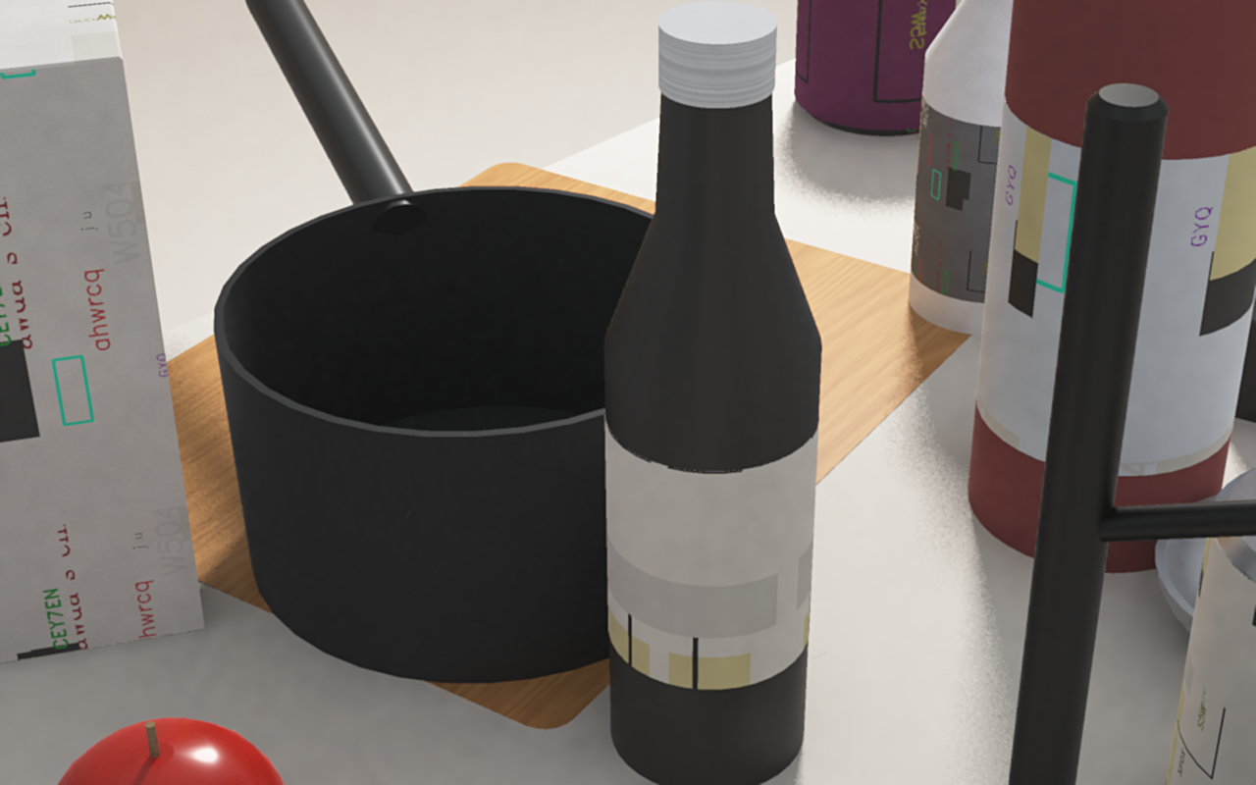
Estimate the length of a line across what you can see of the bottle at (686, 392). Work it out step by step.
True size ≈ 5.8 cm
Endpoints: (604, 392), (819, 392)
Size in the image = 819 − 604 = 215 px
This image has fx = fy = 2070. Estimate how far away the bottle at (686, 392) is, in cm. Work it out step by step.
Distance from the camera = focal length × true size / size in the image = 2070 × 5.8 / 215 = 55.8 cm
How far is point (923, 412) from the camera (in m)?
0.80
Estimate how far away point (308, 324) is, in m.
0.74
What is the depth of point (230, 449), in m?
0.78
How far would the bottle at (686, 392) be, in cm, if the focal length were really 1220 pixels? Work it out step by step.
Distance from the camera = focal length × true size / size in the image = 1220 × 5.8 / 215 = 32.9 cm
